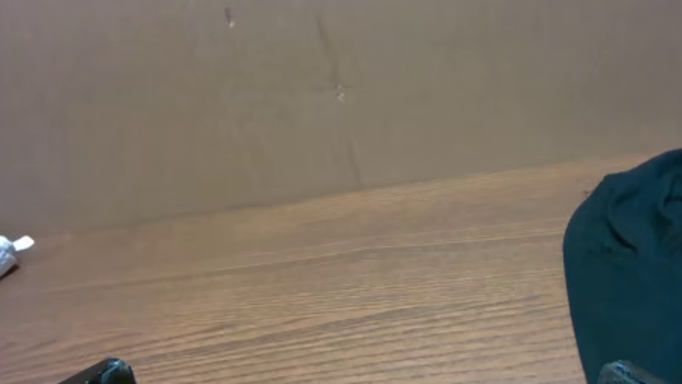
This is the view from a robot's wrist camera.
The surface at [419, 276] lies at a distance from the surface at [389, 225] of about 109 millimetres.
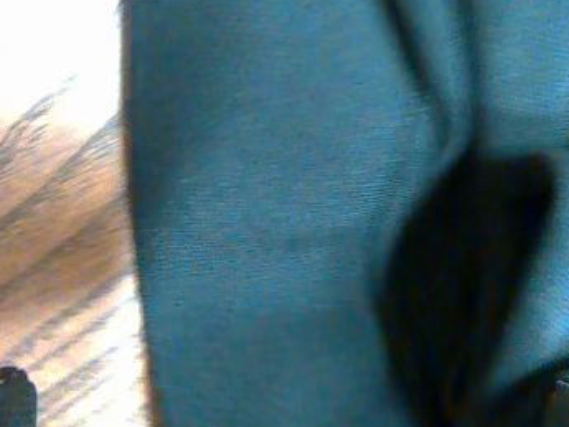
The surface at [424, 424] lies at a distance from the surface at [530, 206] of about 63 millimetres.
